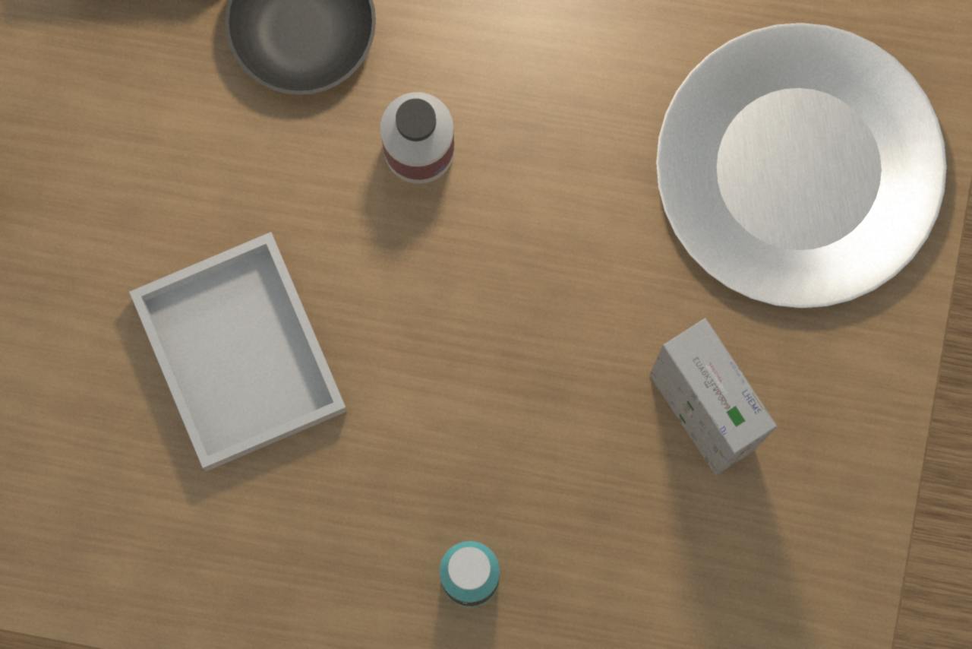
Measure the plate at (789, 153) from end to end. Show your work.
True size ≈ 22.2 cm
Edge pixels: (699, 63), (903, 267)
Size in the image = √((903 − 699)² + (267 − 63)²) = 288 px
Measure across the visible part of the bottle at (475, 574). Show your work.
True size ≈ 4.3 cm
Edge pixels: (440, 574), (499, 574)
Size in the image = 499 − 440 = 59 px
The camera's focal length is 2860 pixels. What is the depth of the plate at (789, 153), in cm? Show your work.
Depth = focal length × true size / size in the image = 2860 × 22.2 / 288 = 220.5 cm
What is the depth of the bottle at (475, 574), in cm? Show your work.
Depth = focal length × true size / size in the image = 2860 × 4.3 / 59 = 208.4 cm
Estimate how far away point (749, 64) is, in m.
2.227
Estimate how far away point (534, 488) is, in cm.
219.4
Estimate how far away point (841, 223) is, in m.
2.219
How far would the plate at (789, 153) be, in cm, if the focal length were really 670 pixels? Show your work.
Depth = focal length × true size / size in the image = 670 × 22.2 / 288 = 51.6 cm
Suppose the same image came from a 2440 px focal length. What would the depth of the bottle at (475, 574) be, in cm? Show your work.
Depth = focal length × true size / size in the image = 2440 × 4.3 / 59 = 177.8 cm
